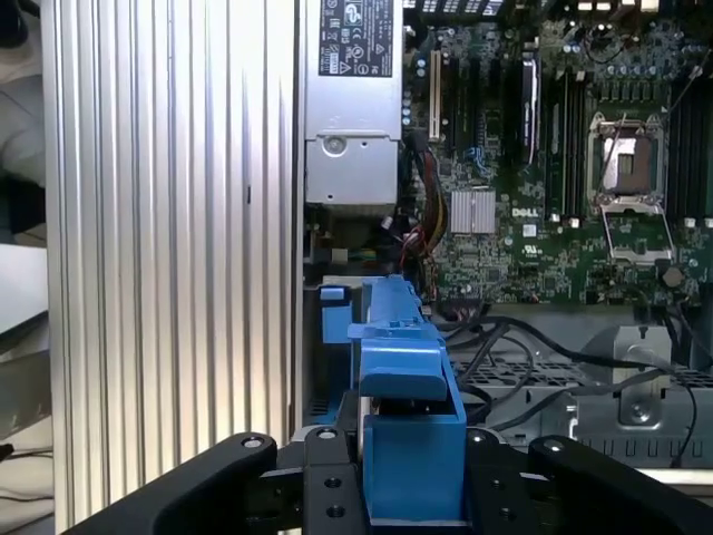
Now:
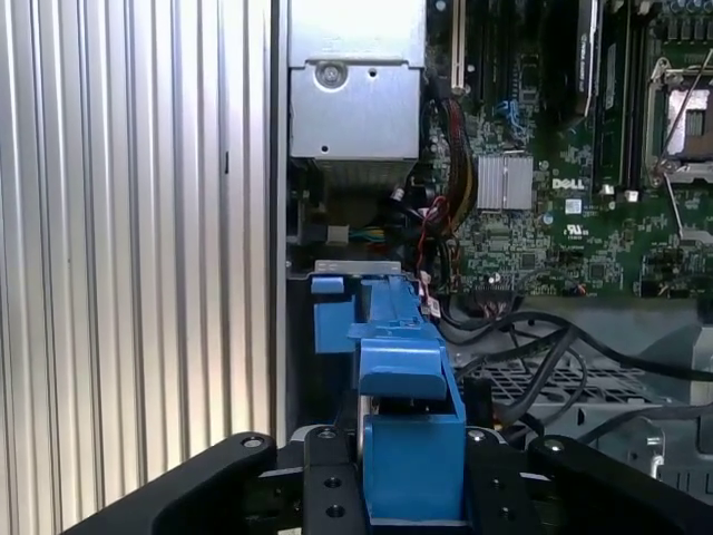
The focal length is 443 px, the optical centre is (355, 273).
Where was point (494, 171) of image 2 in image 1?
[464, 202]
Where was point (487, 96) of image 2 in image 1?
[459, 143]
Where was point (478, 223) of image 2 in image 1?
[452, 244]
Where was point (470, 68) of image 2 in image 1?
[444, 122]
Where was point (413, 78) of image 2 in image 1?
[393, 147]
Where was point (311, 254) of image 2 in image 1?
[320, 271]
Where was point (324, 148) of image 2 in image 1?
[330, 196]
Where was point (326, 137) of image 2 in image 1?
[332, 188]
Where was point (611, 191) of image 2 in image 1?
[557, 219]
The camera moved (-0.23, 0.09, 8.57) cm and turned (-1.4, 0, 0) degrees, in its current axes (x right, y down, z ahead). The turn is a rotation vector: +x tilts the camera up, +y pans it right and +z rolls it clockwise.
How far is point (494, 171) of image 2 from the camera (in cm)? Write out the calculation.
Match in image 1: (464, 202)
Lens distortion: small
Corrected for the turn = (464, 202) rotated by (1.4, 0, 0) degrees = (464, 191)
Shift in x = 464 - 494 = -30 px
Pixels from centre = 464 - 355 = 109 px
Depth = (focal length * move right - pixels from centre * move ahead) / shift = (443 * (-0.23) - 109 * 8.57) / (-30) = (-101.89 - 934.13) / (-30) = -1036.02 / (-30) = 34.5 cm
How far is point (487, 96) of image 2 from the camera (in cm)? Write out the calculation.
Match in image 1: (459, 143)
Lens distortion: small
Corrected for the turn = (459, 143) rotated by (1.4, 0, 0) degrees = (460, 131)
Shift in y = 131 - 96 = 35 px
Pixels from centre = 131 - 273 = -142 px
Depth = (focal length * move down - pixels from centre * move ahead) / shift = (443 * 0.09 - (-142) * 8.57) / 35 = (39.87 - (-1216.94)) / 35 = 1256.81 / 35 = 35.9 cm
